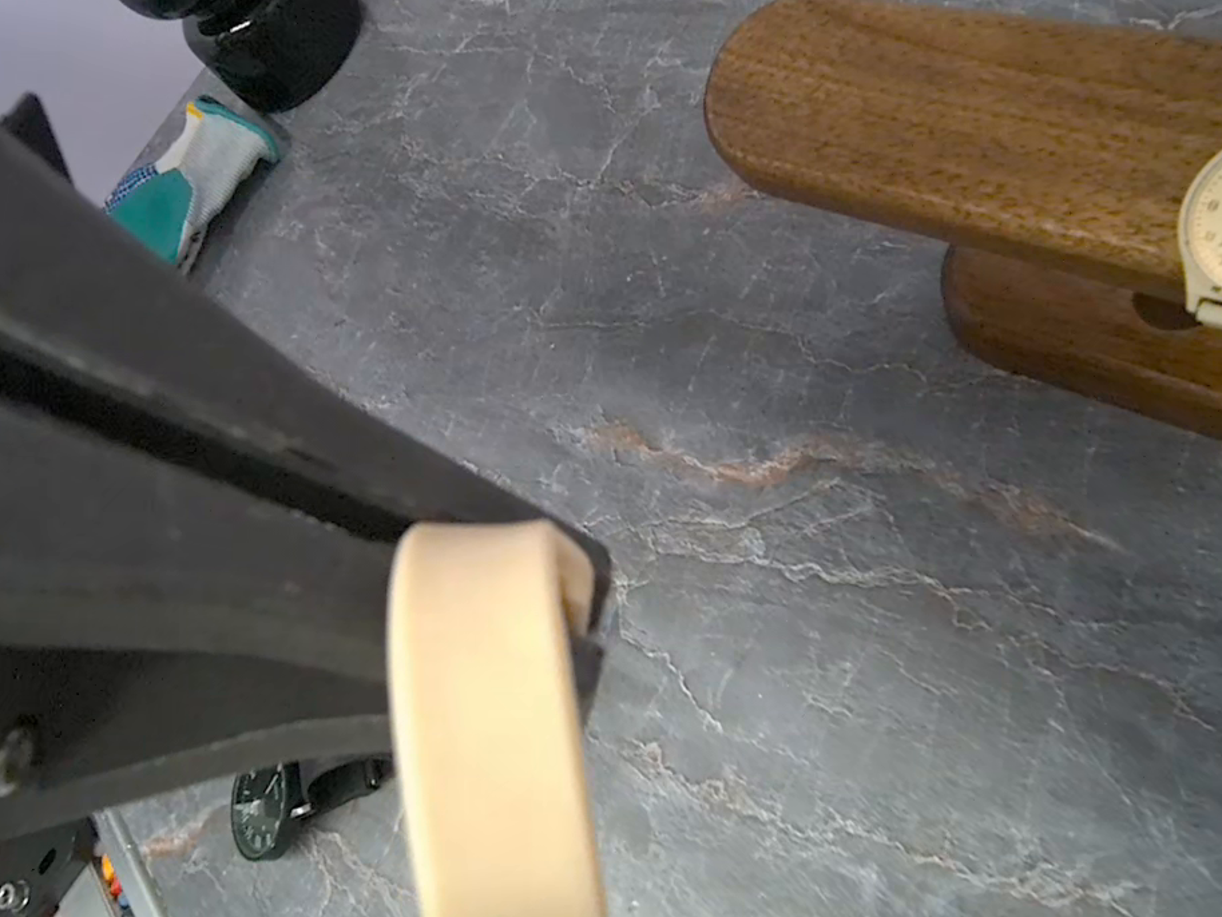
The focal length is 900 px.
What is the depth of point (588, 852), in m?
0.07
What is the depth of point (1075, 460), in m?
0.26
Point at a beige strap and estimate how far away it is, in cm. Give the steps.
Pixel: (488, 591)
Edge pixels: (403, 805), (588, 794)
Size in the image = sqrt((588 - 403)**2 + (805 - 794)**2) = 185 px
Real size ~ 1.4 cm
Distance from the camera = focal length * real size / size in the image = 900 * 1.4 / 185 = 6.8 cm
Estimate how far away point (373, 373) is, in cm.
40.5
